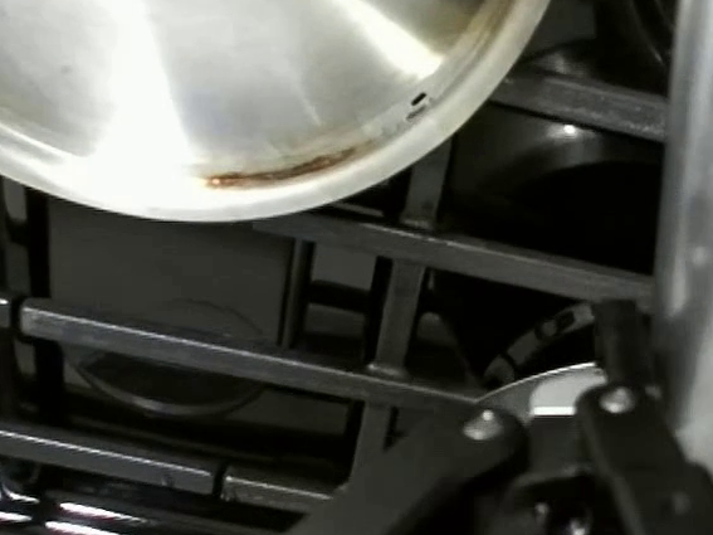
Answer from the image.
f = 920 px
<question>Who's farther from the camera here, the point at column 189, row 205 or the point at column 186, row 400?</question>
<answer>the point at column 186, row 400</answer>
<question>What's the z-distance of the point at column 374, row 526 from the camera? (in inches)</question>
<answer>about 4.0 inches</answer>
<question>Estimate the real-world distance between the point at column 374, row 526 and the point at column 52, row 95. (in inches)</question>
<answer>about 6.8 inches</answer>
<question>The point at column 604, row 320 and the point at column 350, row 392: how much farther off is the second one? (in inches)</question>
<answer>about 5.0 inches</answer>
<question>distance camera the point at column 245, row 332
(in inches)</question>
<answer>about 12.2 inches</answer>
